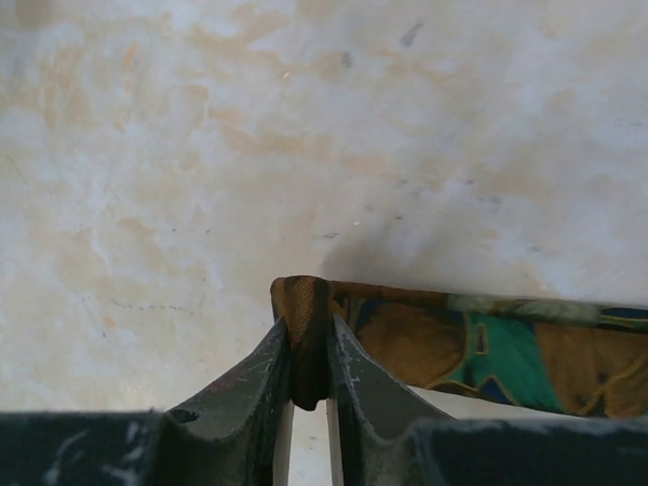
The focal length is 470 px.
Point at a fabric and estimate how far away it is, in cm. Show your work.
Pixel: (569, 358)
Endpoints: (522, 406), (533, 300)
Span in the image = √((533 − 522)² + (406 − 300)²) = 107 px
Actual span ≈ 3.8 cm
Depth = focal length × actual span ÷ span in the image = 470 × 3.8 ÷ 107 = 16.7 cm
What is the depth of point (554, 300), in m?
0.165
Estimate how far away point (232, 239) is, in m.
0.206
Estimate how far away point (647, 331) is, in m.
0.153
